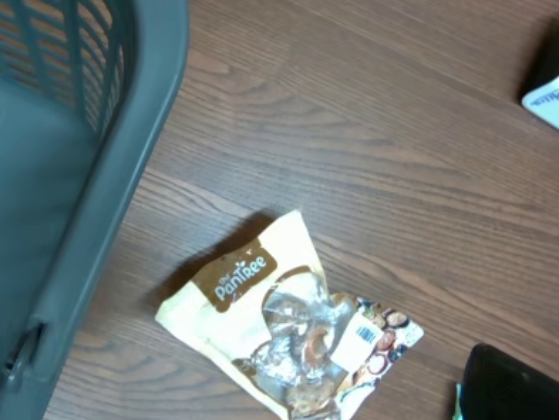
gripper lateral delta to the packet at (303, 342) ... 8.2 centimetres right.
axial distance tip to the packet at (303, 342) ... 24.9 centimetres.
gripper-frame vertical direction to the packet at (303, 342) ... Down.
